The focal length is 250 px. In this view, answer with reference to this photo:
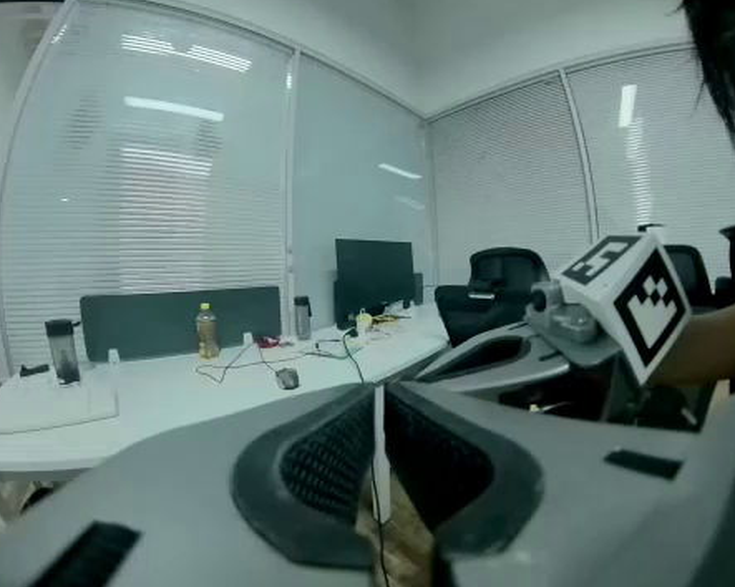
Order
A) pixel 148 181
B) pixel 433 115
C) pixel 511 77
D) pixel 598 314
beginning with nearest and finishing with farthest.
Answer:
pixel 598 314 → pixel 148 181 → pixel 511 77 → pixel 433 115

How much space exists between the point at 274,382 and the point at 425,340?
2.083 feet

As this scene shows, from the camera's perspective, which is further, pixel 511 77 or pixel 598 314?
pixel 511 77

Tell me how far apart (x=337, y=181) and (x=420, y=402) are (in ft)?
4.699

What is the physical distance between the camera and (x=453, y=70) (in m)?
1.557

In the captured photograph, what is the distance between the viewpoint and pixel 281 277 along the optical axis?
1.175 metres

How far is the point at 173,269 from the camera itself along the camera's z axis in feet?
2.825

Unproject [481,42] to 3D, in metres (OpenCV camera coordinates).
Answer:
(0.951, -2.036, 1.320)

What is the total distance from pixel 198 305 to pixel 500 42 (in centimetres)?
267.5

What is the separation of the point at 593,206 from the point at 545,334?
1.630 meters

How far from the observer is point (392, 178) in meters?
1.629

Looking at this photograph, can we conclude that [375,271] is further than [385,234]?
No

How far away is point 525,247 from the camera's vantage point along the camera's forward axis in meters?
1.495

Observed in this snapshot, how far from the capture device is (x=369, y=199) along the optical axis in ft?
4.937

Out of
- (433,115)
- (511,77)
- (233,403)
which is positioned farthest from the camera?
(433,115)

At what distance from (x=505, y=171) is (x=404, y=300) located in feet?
3.838

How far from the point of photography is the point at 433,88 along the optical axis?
5.665 ft

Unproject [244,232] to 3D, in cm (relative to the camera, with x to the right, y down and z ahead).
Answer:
(-55.7, -26.2, 104.2)

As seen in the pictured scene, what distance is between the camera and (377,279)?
1.384m

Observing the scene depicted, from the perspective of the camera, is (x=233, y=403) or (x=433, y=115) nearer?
(x=233, y=403)

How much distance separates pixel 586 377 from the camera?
0.122m

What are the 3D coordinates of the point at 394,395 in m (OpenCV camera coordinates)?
(0.011, 0.044, 0.106)

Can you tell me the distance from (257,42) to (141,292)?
1.411 meters
